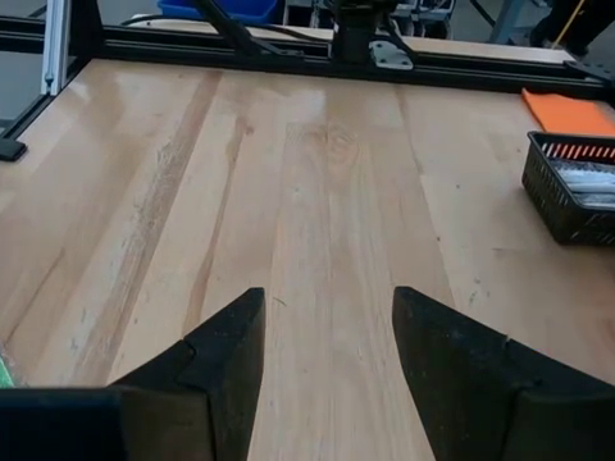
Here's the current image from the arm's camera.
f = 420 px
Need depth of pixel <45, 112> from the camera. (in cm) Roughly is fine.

approx. 45 cm

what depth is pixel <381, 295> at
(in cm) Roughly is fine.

approx. 32 cm

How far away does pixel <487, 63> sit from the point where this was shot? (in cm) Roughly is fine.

approx. 61 cm

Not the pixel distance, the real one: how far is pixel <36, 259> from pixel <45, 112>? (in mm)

approx. 228 mm

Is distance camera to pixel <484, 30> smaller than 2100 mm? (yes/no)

no

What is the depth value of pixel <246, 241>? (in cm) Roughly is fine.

approx. 34 cm

